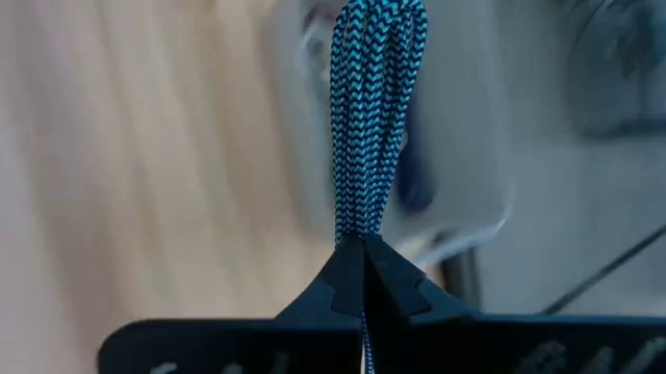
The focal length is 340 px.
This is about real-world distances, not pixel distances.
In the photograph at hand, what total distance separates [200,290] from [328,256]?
3.86 inches

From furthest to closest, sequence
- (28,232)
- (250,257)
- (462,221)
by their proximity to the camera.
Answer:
1. (462,221)
2. (250,257)
3. (28,232)

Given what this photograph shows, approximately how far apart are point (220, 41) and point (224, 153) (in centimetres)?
7.6

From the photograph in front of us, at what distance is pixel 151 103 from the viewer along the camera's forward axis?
0.205m

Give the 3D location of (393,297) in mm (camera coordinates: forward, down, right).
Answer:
(67, 22, 13)

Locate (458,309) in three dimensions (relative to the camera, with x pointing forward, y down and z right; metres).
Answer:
(0.062, 0.022, 0.023)

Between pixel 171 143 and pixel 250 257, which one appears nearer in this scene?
pixel 171 143

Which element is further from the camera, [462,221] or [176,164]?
[462,221]

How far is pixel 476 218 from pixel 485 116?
77 millimetres

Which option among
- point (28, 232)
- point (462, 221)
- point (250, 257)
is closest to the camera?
point (28, 232)

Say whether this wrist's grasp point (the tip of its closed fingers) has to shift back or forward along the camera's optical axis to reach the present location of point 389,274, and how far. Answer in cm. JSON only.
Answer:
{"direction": "back", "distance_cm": 3.3}

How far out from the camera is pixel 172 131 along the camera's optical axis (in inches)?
8.32

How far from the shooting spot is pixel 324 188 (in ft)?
0.876

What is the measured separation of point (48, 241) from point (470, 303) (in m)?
0.340

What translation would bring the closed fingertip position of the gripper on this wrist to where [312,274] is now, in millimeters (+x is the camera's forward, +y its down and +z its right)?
(154, 49, -25)

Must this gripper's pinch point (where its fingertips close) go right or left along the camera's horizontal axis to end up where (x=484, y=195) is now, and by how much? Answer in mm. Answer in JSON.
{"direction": "right", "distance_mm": 108}

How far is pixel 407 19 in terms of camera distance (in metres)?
0.095

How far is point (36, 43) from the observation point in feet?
0.584

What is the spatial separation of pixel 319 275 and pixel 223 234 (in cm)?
16.9

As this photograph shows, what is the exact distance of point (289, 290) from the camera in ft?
0.832

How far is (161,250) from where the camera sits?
0.688ft

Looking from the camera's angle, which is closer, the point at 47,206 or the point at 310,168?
the point at 47,206

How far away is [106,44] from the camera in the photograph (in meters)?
0.193

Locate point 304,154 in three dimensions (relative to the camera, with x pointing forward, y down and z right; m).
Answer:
(0.258, -0.026, -0.020)

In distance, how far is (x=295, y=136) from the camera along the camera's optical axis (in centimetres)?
25.4

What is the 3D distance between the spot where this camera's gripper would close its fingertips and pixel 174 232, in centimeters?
15.1

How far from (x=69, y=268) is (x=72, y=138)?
0.073m
